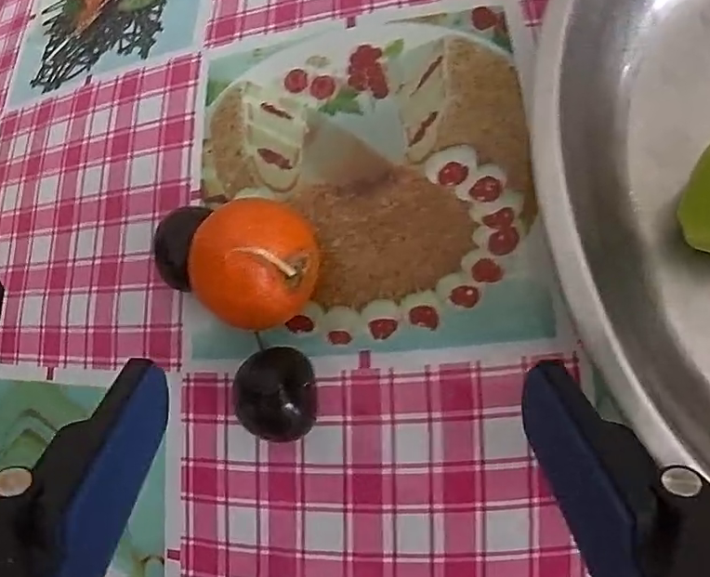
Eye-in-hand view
### What is the distance between the camera and the point at (388, 554)? I need it in centimetres. Reply in plain English.
The range from the camera to the point at (388, 554) is 15.4 cm.

### Identify the one closer to the camera: the point at (256, 159) or the point at (208, 255). Reply in plain English.
Looking at the point at (256, 159) and the point at (208, 255), the camera sits closer to the point at (208, 255).

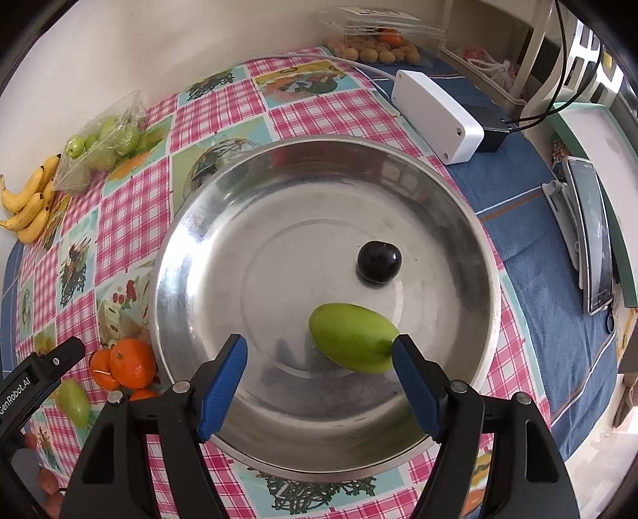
### What is the distance between the camera and the point at (363, 202)? I need it in centimetres. Reply in plain English.
The range from the camera to the point at (363, 202) is 17.9 cm.

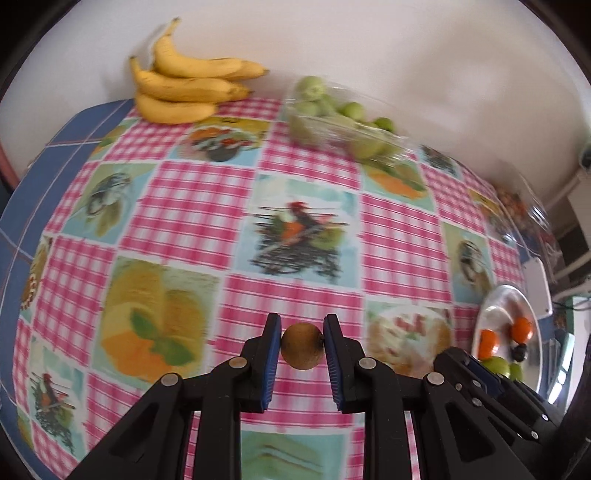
### What is the distance between the camera and the point at (248, 157)? I need it in centimetres. Reply in plain English.
The range from the camera to the point at (248, 157) is 25.3 cm.

